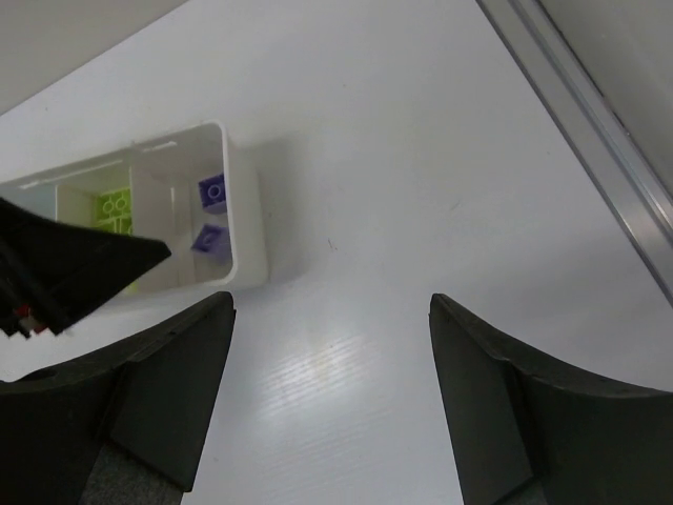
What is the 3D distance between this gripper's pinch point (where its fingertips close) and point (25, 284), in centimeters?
18.3

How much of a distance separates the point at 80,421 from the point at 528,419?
7.3 centimetres

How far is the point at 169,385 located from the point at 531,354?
8.3 cm

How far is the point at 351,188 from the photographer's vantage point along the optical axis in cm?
40.4

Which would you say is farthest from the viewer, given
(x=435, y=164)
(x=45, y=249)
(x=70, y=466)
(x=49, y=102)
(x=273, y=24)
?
(x=49, y=102)

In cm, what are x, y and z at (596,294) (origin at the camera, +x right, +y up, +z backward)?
(20.7, -3.7, -33.8)

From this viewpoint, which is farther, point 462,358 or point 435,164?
point 435,164

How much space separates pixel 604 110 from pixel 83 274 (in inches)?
17.21

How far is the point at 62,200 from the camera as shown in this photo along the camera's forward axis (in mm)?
407

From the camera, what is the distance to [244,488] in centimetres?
37.9

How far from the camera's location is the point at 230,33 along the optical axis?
1.543ft

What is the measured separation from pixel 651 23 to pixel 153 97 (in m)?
0.486

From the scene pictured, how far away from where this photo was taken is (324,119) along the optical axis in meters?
0.424

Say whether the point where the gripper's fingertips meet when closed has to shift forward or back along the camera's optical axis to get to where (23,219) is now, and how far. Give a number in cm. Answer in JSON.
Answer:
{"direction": "forward", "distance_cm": 7.8}

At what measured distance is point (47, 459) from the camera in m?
0.060

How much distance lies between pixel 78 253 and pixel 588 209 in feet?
1.268

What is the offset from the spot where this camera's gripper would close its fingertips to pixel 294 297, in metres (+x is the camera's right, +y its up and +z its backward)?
(-0.043, -0.027, -0.250)

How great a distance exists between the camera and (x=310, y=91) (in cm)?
43.4

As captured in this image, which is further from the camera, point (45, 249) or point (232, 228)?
point (232, 228)

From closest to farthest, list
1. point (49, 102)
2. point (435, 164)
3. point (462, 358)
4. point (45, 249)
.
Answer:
point (462, 358)
point (45, 249)
point (435, 164)
point (49, 102)

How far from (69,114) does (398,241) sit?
440 millimetres

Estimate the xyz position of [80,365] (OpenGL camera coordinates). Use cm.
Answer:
(-5.3, -2.3, -8.2)

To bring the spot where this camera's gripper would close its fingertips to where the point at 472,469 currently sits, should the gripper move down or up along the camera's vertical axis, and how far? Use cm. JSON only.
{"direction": "down", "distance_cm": 3.4}

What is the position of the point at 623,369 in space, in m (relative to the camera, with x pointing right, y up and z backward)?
(0.220, -0.096, -0.324)

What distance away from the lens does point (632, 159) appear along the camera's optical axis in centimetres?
35.9

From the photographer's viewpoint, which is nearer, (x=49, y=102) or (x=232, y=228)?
(x=232, y=228)

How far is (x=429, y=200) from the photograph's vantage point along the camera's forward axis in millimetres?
385
